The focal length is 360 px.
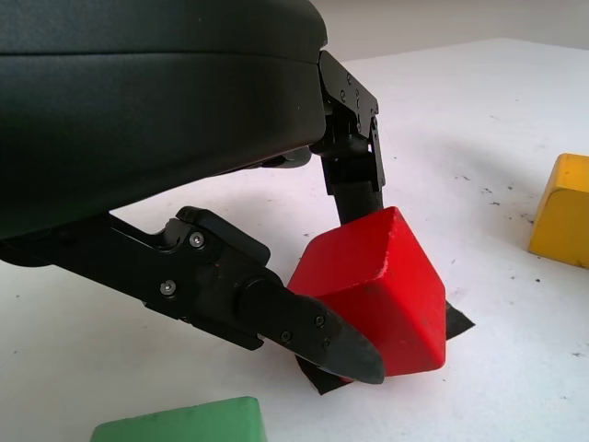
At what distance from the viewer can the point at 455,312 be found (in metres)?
0.18

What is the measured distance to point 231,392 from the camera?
151 millimetres

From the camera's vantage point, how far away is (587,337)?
0.16m

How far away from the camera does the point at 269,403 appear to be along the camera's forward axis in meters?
0.14

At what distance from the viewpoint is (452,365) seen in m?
0.16

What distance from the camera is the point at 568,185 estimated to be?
188 mm
